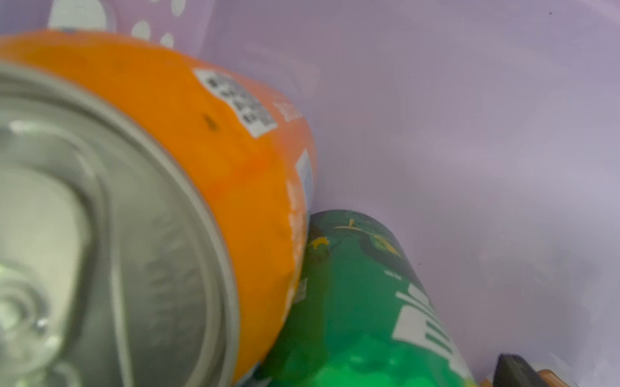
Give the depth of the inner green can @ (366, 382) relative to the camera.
Estimated at 6.1 cm.
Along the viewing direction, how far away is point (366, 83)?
Approximately 13.8 cm.
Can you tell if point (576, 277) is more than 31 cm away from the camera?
nope
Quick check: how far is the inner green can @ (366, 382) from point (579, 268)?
roughly 15.1 cm
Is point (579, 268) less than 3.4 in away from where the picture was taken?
nope
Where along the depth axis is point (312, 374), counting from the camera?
Around 6.3 cm.
